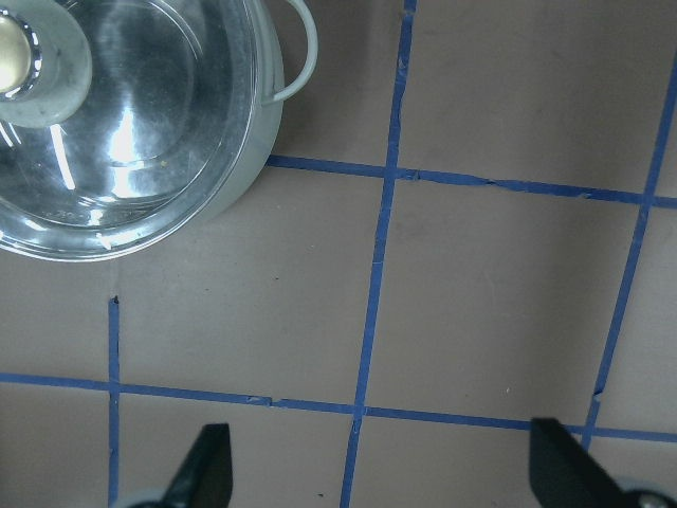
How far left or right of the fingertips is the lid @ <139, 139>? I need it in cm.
left: 17.0 cm
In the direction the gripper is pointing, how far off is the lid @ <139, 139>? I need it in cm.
approx. 23.8 cm
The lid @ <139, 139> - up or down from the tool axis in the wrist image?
up
